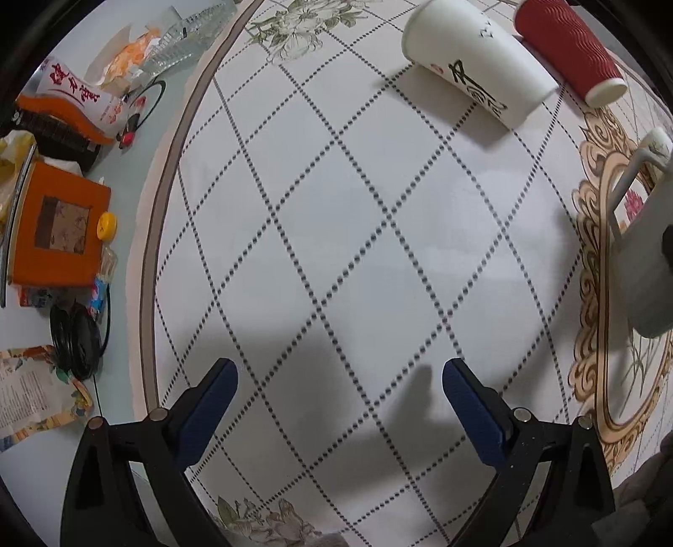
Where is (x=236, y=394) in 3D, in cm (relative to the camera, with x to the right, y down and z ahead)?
(-6.6, 7.0, 14.7)

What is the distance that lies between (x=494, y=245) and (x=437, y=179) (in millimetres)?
50

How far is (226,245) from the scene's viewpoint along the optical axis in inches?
6.01

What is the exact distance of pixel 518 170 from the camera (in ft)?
0.401

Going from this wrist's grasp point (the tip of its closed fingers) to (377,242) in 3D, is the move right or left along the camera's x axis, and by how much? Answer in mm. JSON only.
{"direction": "right", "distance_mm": 21}

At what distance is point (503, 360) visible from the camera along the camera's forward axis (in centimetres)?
12.0

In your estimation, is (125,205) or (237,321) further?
(125,205)

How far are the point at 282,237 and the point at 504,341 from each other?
0.141 metres

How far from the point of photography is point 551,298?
0.116 metres

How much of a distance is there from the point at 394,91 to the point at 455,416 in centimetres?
21.1

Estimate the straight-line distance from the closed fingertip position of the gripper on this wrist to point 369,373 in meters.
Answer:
0.022

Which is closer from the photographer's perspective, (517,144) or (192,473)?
(517,144)

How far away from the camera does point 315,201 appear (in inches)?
5.66

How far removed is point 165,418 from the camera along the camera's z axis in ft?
0.205

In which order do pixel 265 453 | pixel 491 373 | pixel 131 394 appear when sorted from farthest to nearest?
pixel 131 394, pixel 265 453, pixel 491 373

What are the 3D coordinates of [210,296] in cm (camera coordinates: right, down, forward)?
(-8.3, 0.7, 15.3)

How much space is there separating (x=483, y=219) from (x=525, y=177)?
0.048m

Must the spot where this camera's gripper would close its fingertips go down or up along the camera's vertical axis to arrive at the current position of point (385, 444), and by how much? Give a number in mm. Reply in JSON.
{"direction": "down", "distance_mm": 58}

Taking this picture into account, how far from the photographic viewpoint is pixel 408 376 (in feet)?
0.426

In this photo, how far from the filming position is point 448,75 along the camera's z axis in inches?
4.47

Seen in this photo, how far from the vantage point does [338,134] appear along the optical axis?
0.144m

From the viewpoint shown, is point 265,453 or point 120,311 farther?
point 120,311

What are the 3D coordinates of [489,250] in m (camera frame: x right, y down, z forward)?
(0.084, -0.019, 0.125)

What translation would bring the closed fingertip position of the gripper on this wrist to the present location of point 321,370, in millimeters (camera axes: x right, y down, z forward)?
(-9, 13, 8)

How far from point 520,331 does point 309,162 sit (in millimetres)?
162

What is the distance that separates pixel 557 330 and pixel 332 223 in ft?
0.504

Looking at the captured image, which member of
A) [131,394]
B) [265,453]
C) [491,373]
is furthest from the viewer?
[131,394]
